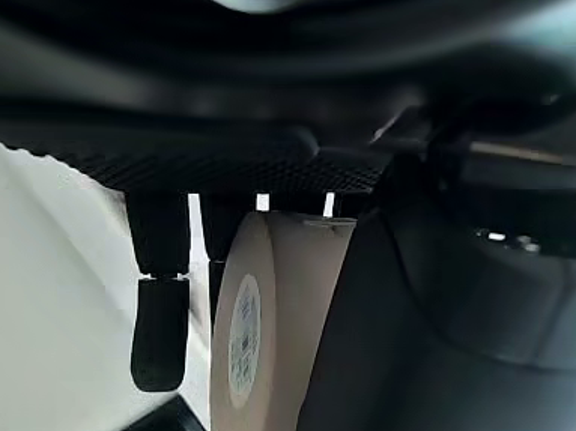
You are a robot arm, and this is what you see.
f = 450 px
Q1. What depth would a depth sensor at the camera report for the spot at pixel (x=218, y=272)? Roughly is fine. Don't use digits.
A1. One hundred forty-three millimetres.

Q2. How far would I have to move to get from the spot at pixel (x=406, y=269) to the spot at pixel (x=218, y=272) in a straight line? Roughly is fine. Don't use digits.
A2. Ninety-five millimetres.

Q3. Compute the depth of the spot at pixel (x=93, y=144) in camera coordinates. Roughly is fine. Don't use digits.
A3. Sixty-five millimetres.

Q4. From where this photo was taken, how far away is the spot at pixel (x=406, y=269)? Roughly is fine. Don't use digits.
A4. Fifty-six millimetres.

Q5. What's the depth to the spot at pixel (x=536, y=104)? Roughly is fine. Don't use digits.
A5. Fifty-five millimetres.

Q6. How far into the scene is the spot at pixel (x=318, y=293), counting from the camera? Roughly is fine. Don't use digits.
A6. Eighty-three millimetres.

